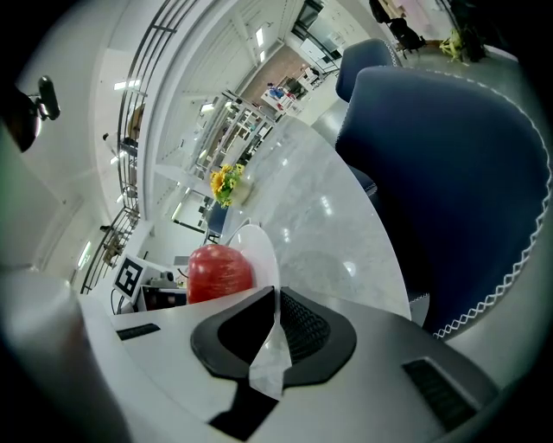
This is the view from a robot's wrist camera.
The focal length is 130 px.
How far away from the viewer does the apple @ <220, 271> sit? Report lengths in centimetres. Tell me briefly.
Seen from the camera, the apple @ <220, 271> lies at a depth of 12.5 cm.

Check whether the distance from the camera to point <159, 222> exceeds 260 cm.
Yes.

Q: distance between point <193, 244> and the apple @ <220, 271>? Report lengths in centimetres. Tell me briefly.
The real-world distance between point <193, 244> and the apple @ <220, 271> is approximately 571.2 cm.

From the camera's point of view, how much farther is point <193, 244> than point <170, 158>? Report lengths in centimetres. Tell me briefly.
The front-to-back separation from point <170, 158> back to point <193, 244> is 213.4 cm.

